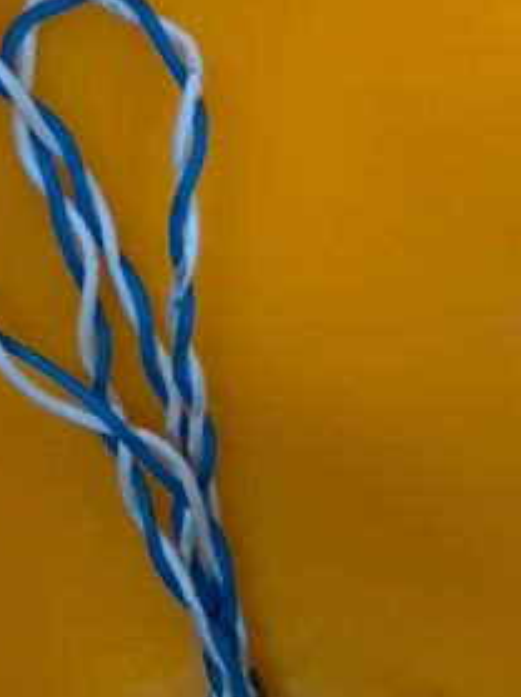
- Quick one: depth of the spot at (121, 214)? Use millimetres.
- That's 82 millimetres.
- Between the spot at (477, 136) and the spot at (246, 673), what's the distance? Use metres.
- It's about 0.053 metres.
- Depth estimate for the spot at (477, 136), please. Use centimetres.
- Close to 8.0 centimetres.
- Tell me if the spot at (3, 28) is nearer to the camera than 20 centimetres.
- Yep
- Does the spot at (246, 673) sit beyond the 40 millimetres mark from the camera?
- Yep
